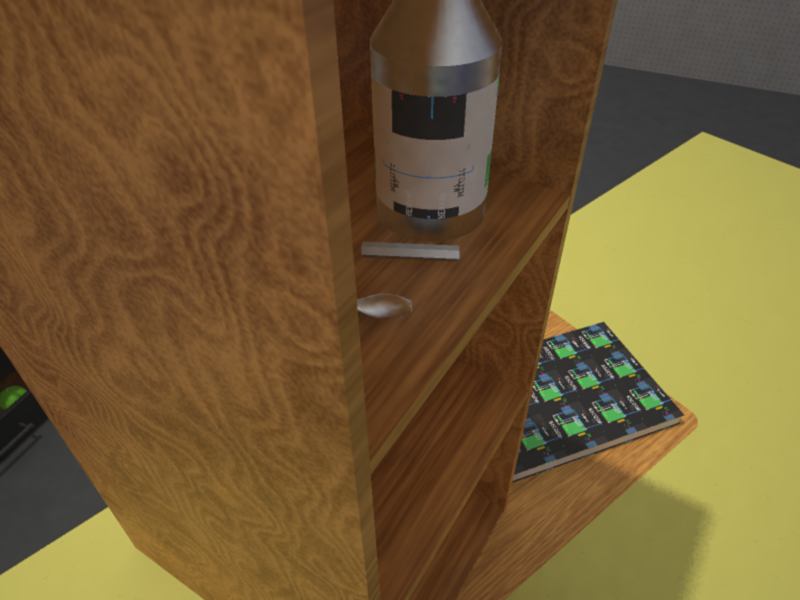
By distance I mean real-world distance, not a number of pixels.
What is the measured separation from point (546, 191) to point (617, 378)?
0.43m

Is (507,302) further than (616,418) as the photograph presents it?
No

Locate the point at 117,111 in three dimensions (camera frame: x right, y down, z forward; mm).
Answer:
(-77, -51, 167)

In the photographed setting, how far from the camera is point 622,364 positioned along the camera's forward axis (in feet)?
2.46

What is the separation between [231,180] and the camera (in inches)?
6.20

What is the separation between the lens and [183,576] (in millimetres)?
554

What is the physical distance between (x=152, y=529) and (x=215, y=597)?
0.09 m

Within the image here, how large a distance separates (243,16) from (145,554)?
60.3 cm

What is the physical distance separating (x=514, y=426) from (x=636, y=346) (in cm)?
33.9

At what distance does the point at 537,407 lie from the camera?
704 mm

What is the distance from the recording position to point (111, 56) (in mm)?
154

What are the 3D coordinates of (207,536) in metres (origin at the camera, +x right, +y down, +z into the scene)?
(-0.128, 0.158, 0.409)

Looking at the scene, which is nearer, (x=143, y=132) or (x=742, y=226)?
(x=143, y=132)

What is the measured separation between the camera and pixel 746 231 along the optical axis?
3.188ft

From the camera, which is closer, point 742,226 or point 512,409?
point 512,409

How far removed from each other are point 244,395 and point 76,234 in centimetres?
8.7

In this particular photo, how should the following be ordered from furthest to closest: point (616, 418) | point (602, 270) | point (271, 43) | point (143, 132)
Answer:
point (602, 270) > point (616, 418) > point (143, 132) > point (271, 43)

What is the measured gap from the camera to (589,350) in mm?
767

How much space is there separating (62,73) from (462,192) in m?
0.19

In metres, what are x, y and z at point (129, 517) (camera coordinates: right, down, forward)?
(-0.231, 0.186, 0.524)

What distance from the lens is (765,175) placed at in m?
1.09

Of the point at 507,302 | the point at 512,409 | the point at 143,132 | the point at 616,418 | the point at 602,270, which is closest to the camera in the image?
the point at 143,132

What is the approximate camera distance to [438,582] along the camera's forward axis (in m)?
0.57
